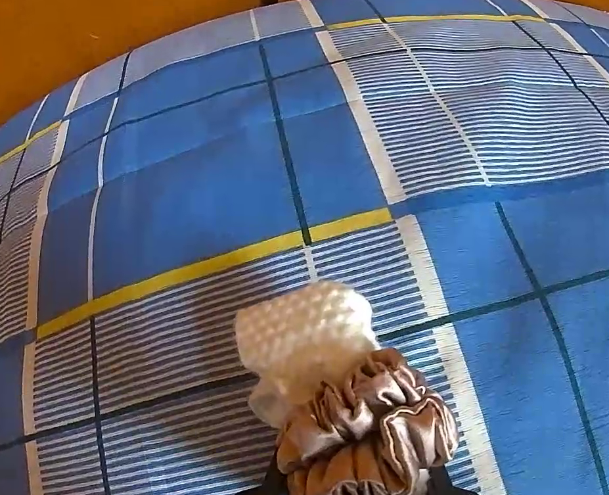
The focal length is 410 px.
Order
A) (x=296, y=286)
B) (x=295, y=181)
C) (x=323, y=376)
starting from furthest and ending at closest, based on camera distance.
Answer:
(x=295, y=181) → (x=296, y=286) → (x=323, y=376)

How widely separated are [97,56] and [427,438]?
36.0 centimetres

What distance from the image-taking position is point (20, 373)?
0.472ft

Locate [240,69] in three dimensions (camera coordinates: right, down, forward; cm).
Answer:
(-3.9, -10.6, 22.1)

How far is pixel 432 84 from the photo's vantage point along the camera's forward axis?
0.193m

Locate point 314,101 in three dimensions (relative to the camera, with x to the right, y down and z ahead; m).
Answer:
(0.003, -0.074, 0.194)

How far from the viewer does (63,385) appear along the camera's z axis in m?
0.137

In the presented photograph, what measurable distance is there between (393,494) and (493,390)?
0.200ft

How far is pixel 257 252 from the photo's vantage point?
153 millimetres

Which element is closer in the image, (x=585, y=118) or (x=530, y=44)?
(x=585, y=118)

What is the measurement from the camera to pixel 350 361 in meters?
0.096

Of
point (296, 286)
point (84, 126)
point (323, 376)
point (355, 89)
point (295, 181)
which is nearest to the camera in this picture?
point (323, 376)

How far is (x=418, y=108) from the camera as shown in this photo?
183 mm

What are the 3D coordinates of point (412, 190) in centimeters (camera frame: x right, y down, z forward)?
(4.2, -2.4, 15.8)

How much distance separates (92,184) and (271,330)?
14.7cm

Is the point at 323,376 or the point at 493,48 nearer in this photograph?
the point at 323,376

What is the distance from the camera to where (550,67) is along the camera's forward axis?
0.200 meters

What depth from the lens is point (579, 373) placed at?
111mm

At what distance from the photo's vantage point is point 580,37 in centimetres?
22.5

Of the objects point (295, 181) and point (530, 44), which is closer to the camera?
point (295, 181)

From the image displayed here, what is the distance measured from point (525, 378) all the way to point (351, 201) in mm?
92

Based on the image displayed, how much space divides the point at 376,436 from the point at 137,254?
0.127 meters

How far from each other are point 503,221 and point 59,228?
0.672 feet
